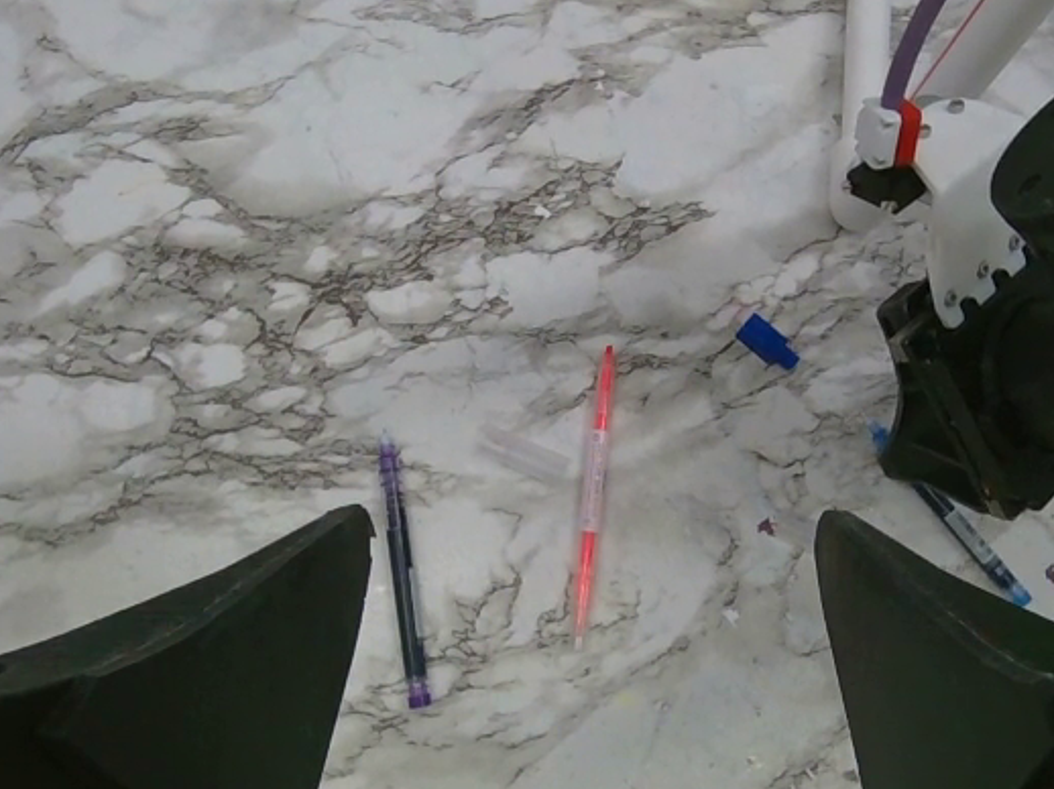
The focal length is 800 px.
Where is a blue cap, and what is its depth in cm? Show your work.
Pixel: (755, 334)
Edge pixels: (745, 324), (794, 366)
Size in the image = √((794 - 745)² + (366 - 324)²) = 65 px
Physical size ≈ 3.3 cm
Distance = focal length × physical size / size in the image = 800 × 3.3 / 65 = 40.6 cm
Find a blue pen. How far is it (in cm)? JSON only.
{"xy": [1010, 578], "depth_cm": 39.8}
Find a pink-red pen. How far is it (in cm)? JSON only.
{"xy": [597, 446], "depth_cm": 37.8}
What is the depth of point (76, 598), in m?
0.33
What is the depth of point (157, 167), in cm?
38.5
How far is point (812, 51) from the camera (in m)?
0.47
